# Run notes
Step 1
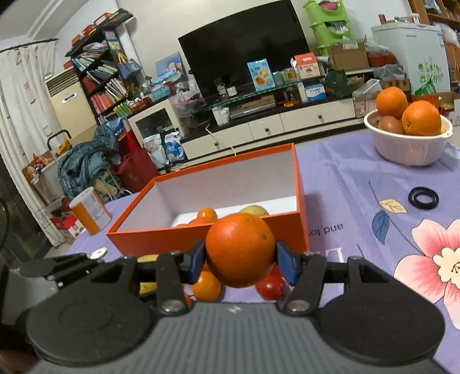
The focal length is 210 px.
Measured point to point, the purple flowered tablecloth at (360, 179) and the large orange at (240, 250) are 13 inches apart.
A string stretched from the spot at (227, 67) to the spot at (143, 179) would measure 46 inches.
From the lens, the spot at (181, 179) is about 16 inches away.
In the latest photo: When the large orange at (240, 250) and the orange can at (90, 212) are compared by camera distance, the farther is the orange can.
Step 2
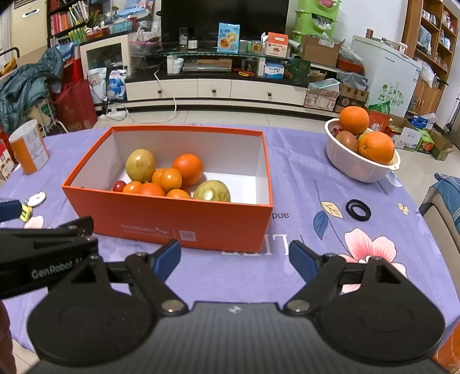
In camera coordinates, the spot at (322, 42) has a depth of 50 inches.
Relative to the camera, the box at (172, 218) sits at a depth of 10 inches.
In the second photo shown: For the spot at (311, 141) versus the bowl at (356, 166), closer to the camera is the bowl at (356, 166).
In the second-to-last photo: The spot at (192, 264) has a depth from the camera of 4 inches.
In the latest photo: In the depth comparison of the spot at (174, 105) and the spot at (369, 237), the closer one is the spot at (369, 237).
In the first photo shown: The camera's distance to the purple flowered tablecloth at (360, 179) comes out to 14 inches.
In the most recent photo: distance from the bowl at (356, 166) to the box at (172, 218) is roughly 15 inches
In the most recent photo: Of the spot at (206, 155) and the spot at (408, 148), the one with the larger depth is the spot at (408, 148).
